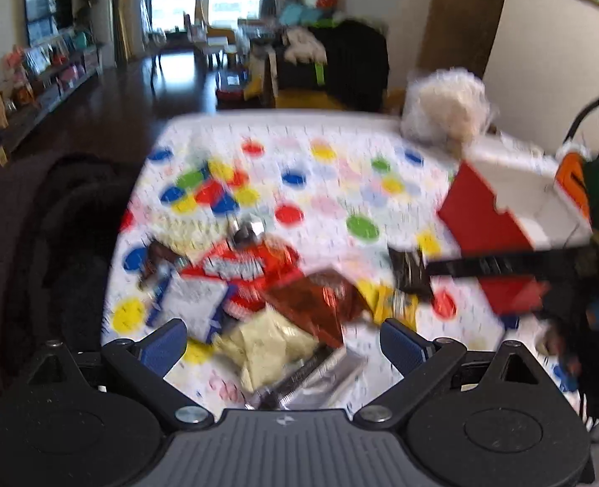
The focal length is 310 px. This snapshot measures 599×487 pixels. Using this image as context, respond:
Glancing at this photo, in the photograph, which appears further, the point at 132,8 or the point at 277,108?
the point at 132,8

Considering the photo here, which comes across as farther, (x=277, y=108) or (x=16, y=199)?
(x=277, y=108)

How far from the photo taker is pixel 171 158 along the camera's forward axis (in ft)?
1.652

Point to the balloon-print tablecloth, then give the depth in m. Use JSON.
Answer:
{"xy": [330, 169], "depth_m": 0.530}

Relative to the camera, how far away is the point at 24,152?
169.4cm

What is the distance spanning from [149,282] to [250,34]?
108.70 inches

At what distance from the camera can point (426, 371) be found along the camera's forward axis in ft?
0.253

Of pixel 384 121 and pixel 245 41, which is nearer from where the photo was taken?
pixel 384 121

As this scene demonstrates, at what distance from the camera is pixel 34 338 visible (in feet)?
0.851

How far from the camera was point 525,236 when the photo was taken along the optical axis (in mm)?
302

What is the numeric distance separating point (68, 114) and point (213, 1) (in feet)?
9.514

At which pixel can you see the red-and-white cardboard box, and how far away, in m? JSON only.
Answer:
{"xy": [510, 215], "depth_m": 0.328}

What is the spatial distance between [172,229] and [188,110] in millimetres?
2358

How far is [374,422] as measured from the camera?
58 mm

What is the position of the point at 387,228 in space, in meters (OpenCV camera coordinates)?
(0.127, -0.021, 0.440)

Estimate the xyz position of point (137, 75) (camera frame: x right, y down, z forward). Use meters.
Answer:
(-1.933, -2.051, 3.038)

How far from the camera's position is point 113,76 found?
119.95 inches

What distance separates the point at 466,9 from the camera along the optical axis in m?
1.715

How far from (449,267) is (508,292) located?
18.0 cm
